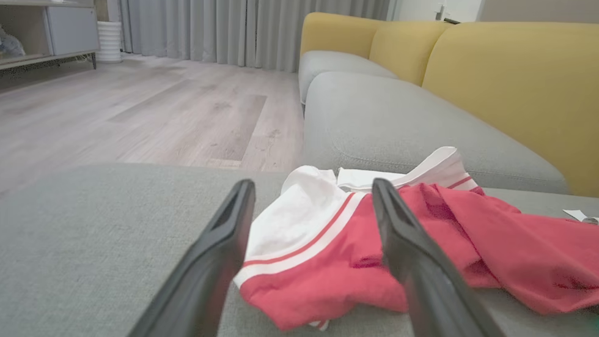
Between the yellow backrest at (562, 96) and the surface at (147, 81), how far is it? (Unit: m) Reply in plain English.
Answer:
The yellow backrest at (562, 96) lies at a distance from the surface at (147, 81) of about 2.47 meters.
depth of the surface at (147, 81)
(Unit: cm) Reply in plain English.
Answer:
In this image, the depth of the surface at (147, 81) is roughly 230 centimeters.
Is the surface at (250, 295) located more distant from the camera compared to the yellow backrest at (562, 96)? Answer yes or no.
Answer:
no
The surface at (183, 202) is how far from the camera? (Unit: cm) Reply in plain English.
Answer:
Seen from the camera, the surface at (183, 202) lies at a depth of 32 centimeters.
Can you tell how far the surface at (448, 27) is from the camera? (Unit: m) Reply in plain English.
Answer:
Seen from the camera, the surface at (448, 27) lies at a depth of 1.47 meters.
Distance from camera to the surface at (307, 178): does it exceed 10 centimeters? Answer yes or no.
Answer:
yes
